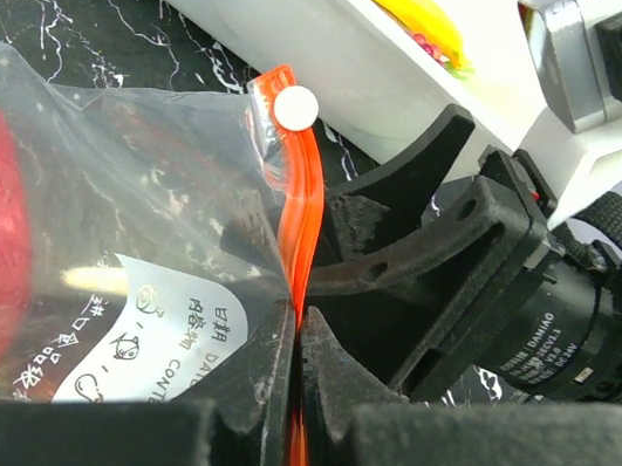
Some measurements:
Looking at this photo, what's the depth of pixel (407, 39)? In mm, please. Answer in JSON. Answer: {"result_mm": 353}
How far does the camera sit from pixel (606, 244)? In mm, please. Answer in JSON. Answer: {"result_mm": 190}
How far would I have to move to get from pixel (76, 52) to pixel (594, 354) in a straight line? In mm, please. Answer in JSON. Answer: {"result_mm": 372}
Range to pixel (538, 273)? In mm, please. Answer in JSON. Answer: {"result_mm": 151}
